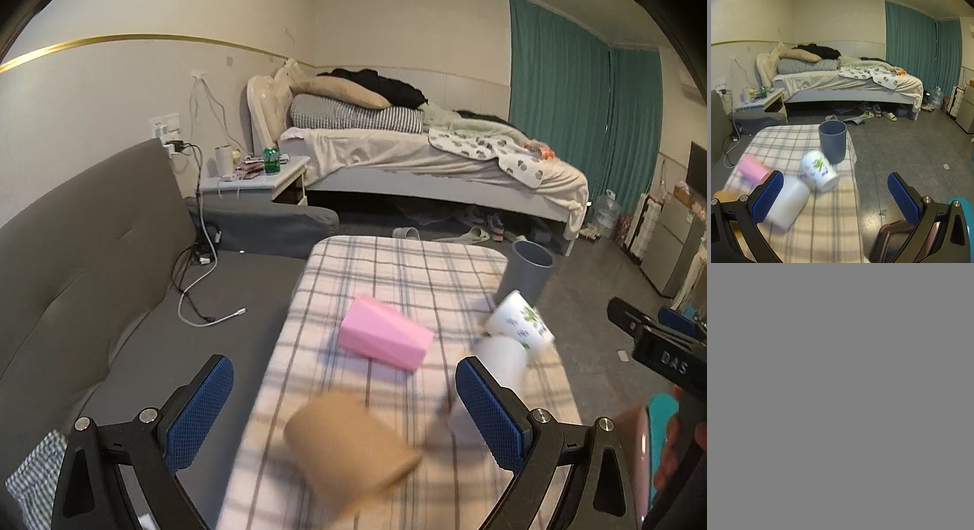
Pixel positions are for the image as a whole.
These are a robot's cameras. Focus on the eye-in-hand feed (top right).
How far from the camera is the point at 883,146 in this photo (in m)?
1.168

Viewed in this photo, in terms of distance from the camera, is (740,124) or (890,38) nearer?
(740,124)

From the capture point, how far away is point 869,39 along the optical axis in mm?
2205

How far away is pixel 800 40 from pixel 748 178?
3000 mm

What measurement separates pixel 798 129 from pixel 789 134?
45 mm

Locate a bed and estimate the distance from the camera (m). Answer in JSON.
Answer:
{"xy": [846, 85], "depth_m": 1.371}

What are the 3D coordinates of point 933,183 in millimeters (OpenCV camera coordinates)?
(768, 423, 771)

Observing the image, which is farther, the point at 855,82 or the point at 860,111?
the point at 860,111

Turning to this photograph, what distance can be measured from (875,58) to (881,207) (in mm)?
2288

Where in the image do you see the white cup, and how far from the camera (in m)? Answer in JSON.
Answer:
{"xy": [788, 204], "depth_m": 0.181}

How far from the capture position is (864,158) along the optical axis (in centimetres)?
104.1

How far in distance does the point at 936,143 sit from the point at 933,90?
162.1cm

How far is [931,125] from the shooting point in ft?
5.034

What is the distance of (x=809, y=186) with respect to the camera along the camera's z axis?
0.278 meters

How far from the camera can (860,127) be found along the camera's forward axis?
1.444 metres

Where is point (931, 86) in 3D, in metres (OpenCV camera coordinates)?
(2.545, -1.300, 2.729)

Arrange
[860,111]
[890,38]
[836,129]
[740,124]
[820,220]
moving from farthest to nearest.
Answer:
[890,38], [860,111], [740,124], [836,129], [820,220]

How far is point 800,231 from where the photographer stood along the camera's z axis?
181 mm

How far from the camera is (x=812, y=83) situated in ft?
4.506
